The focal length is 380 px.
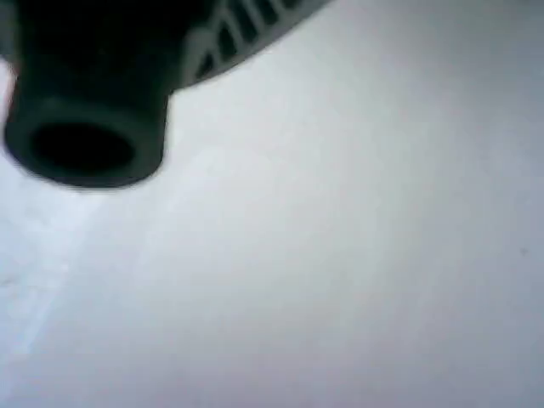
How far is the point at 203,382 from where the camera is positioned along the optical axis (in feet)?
0.768

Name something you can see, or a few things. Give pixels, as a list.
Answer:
- black sleeve [85, 127]

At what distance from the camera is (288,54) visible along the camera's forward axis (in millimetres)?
223

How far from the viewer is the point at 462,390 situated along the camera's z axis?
253mm

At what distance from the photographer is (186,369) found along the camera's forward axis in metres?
0.232
